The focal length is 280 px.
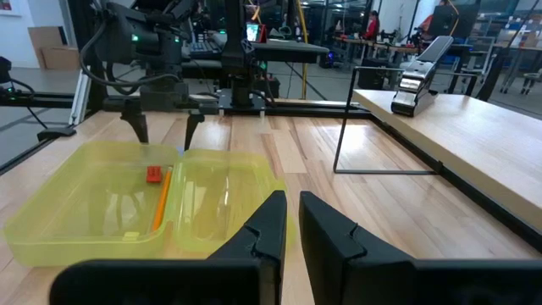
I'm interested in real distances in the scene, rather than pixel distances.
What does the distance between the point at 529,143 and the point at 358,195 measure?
21.9 centimetres

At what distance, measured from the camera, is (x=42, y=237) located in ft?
0.966

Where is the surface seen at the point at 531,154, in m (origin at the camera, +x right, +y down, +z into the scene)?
(0.229, 0.000, 0.238)

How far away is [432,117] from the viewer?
0.319m

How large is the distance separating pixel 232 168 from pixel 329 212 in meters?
0.402

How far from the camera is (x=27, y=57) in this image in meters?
3.331

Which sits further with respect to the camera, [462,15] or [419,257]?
[462,15]

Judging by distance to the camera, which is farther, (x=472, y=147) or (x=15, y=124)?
(x=15, y=124)

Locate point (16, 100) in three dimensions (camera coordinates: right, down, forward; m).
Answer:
(-0.613, -0.130, 0.657)

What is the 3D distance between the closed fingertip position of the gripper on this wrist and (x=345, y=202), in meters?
0.329

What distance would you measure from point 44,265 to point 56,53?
4.159m

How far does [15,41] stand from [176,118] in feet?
13.119

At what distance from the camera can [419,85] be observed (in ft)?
0.949

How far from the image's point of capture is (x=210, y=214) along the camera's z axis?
369mm

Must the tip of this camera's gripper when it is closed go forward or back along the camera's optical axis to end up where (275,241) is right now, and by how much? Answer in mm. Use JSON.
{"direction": "back", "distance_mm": 43}

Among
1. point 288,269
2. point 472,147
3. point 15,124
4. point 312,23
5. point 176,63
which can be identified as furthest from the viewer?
point 312,23

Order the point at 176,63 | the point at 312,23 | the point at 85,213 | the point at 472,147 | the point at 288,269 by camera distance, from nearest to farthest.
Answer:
the point at 472,147
the point at 288,269
the point at 85,213
the point at 176,63
the point at 312,23

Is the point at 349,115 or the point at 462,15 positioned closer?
the point at 349,115

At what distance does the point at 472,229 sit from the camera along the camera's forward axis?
0.383 meters

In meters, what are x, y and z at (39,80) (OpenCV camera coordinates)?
(-2.530, -0.804, 2.978)

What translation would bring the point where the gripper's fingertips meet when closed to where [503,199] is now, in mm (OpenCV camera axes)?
(151, 13, 77)

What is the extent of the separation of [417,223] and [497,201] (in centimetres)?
21.0

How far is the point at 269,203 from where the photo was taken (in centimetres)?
9.2

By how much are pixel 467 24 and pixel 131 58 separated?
3791mm

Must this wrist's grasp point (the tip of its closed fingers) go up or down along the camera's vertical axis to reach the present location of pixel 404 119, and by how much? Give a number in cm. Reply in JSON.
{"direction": "up", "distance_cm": 5.8}

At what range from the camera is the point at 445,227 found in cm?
38.2

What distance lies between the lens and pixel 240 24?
62.6cm
